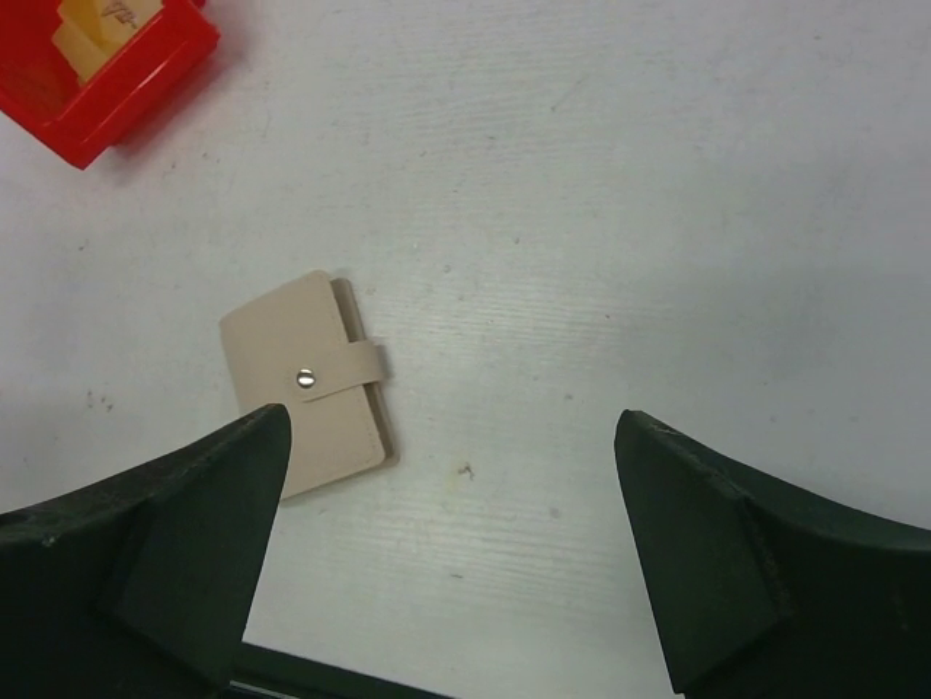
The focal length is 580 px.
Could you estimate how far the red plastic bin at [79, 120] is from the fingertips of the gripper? Estimated at 317 millimeters.
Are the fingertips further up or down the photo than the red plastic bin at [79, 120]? The fingertips are further down in the photo.
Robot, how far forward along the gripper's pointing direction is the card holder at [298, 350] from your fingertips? Estimated 109 millimeters.
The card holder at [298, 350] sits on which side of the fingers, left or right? Left, judging by the image.
